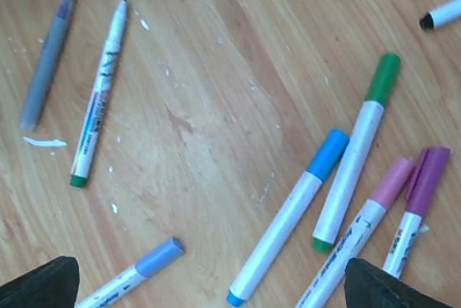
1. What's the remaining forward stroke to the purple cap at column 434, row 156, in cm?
For the fingertips to be even with the purple cap at column 434, row 156, the arm must advance 10.6 centimeters.
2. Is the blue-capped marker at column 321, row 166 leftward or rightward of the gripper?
With respect to the fingers, the blue-capped marker at column 321, row 166 is located on the right.
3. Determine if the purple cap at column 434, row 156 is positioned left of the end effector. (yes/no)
no
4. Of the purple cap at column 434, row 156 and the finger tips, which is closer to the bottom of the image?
The finger tips are closer to the bottom edge than the purple cap at column 434, row 156.
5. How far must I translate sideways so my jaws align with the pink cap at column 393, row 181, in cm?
The off-center distance of the pink cap at column 393, row 181 from the gripper centerline is 10.0 centimeters right.
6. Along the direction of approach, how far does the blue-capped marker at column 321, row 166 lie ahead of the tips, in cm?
The gripper's remaining advance to be level with the blue-capped marker at column 321, row 166 is 11.1 centimeters.
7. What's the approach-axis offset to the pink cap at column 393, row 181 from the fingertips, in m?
Along the tool axis, the pink cap at column 393, row 181 sits beyond the tool tip by 0.098 meters.
